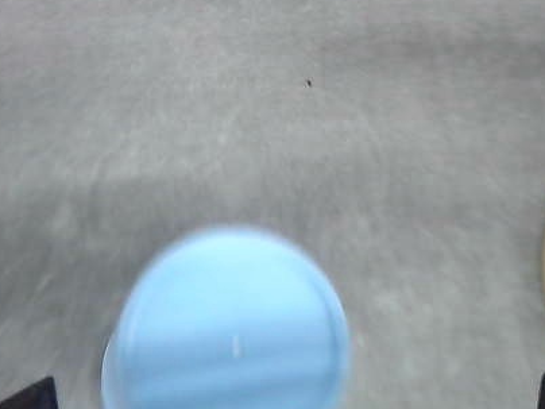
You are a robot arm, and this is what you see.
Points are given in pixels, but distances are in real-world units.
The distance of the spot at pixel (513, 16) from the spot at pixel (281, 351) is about 10.6 inches.
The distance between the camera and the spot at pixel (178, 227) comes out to 10.7 inches.
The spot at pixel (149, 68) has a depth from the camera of 11.6 inches.
